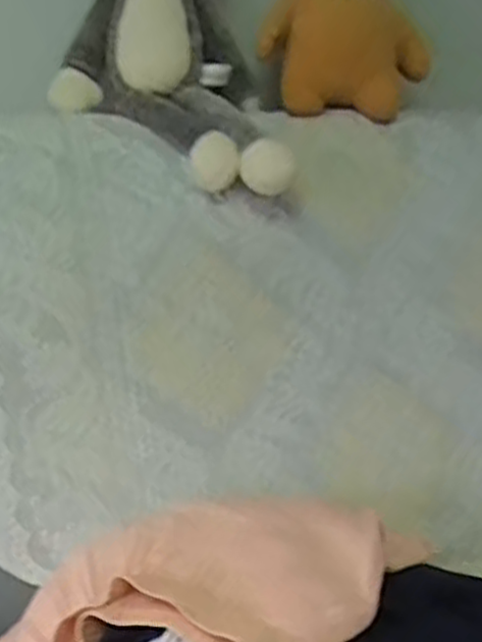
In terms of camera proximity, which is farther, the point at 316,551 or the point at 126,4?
the point at 126,4

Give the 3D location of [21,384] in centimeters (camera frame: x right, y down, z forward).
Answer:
(-21.5, 6.2, 77.3)

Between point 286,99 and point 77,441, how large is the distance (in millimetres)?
479

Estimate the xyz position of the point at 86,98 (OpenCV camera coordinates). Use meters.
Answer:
(-0.163, -0.230, 0.870)

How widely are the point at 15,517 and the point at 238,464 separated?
0.763 feet

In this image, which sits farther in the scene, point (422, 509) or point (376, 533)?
point (422, 509)

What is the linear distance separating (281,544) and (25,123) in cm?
49.1

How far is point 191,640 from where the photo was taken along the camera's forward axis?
0.628 meters

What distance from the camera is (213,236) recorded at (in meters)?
0.801

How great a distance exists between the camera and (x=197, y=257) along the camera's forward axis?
80.9cm

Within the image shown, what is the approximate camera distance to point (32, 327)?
2.527 feet

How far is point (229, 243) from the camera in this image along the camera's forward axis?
0.810 metres

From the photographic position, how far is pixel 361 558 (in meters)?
0.698

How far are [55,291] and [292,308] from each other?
0.246m

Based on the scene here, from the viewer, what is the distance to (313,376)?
2.857 ft

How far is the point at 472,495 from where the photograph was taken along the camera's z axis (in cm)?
90.9

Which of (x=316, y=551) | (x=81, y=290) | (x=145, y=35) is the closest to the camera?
(x=316, y=551)

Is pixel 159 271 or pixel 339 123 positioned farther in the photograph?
pixel 339 123

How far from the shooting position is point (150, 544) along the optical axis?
2.371ft

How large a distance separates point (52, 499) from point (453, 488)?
446 millimetres

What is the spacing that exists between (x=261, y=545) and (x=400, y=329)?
316 millimetres

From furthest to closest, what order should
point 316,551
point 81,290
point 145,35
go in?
point 145,35
point 81,290
point 316,551

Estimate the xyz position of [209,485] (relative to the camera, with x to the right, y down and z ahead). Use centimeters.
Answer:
(-3.2, 16.8, 80.8)
